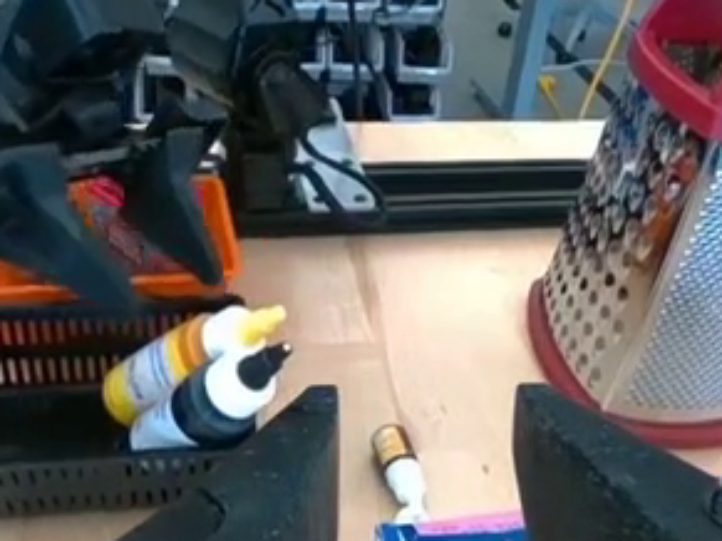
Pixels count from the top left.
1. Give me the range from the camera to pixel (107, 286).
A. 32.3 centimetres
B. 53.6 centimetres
A
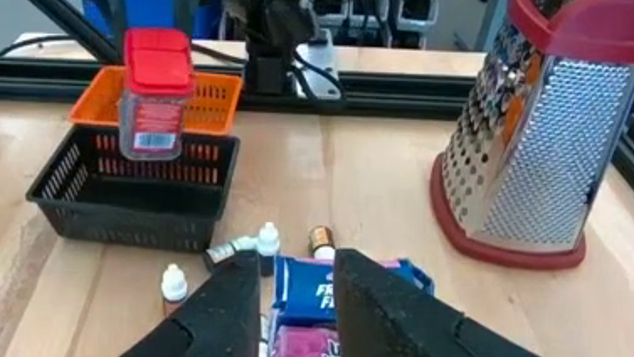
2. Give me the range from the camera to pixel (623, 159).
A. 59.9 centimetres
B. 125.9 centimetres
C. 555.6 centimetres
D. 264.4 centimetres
A
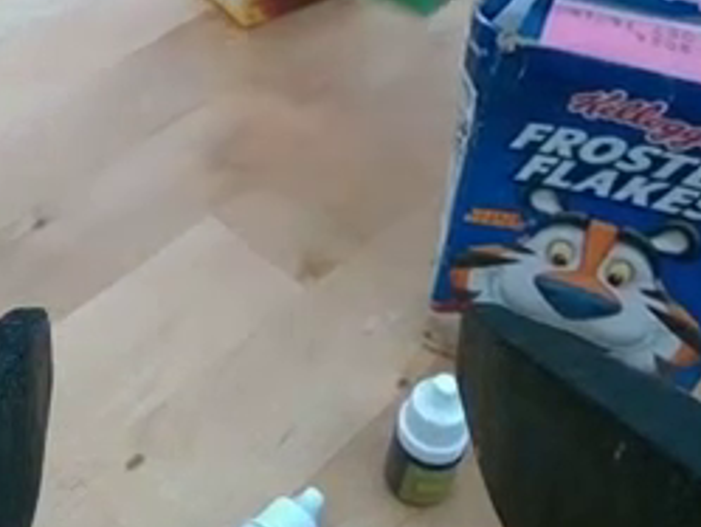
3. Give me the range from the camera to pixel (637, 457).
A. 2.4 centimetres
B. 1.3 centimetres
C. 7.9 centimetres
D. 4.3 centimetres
C
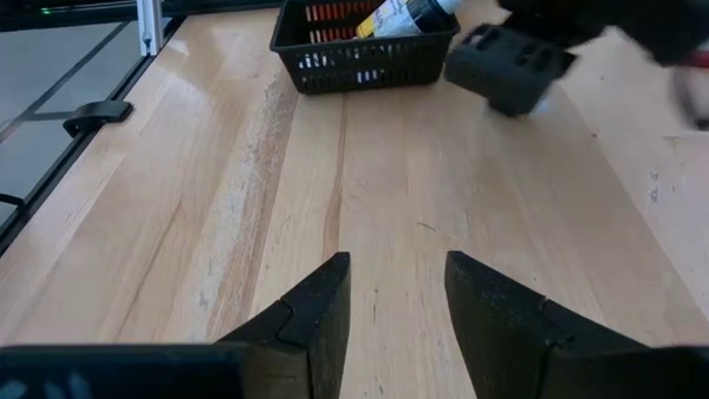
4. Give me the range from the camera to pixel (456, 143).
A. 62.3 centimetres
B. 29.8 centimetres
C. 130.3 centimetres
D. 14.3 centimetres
B
